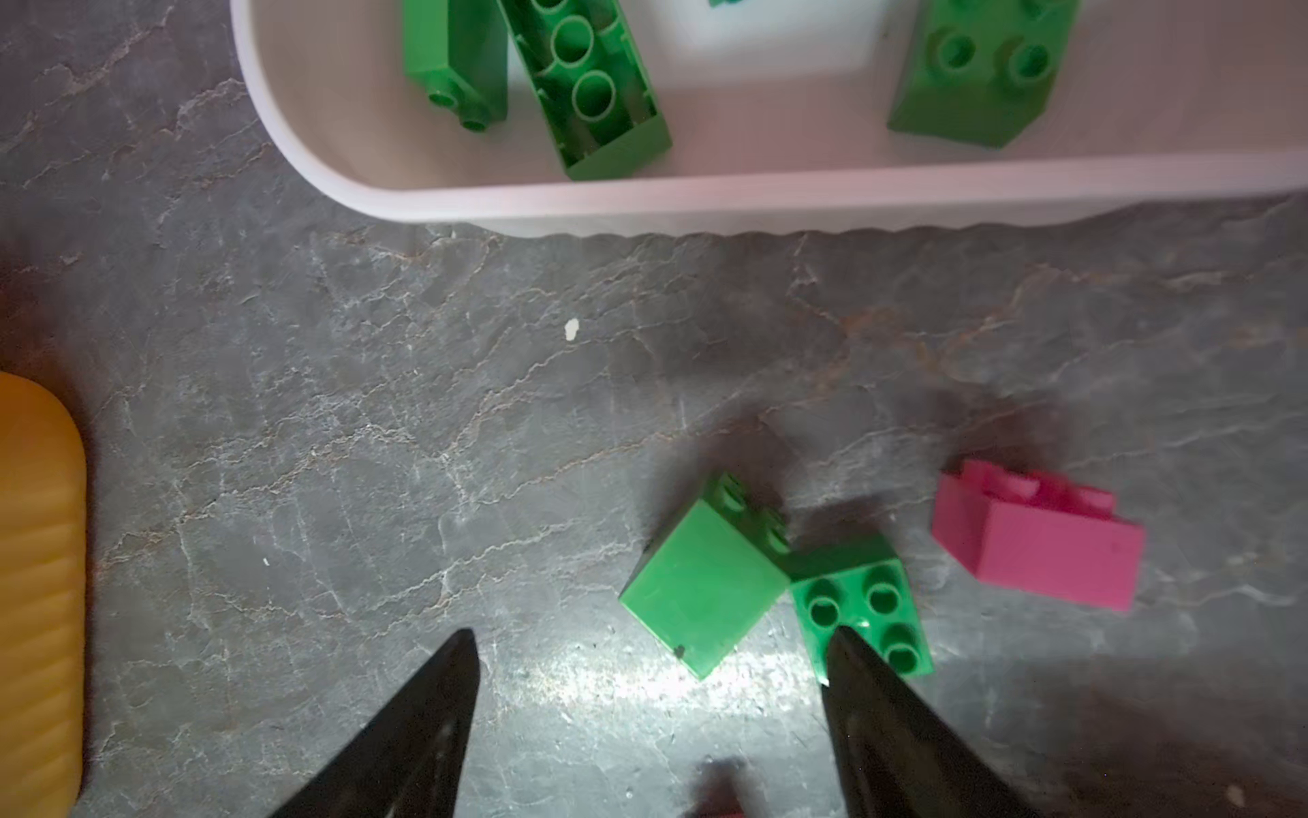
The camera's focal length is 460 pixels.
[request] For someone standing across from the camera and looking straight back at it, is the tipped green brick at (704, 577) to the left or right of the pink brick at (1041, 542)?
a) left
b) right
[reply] b)
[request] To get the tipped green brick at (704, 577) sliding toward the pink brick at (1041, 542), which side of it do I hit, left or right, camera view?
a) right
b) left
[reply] b)
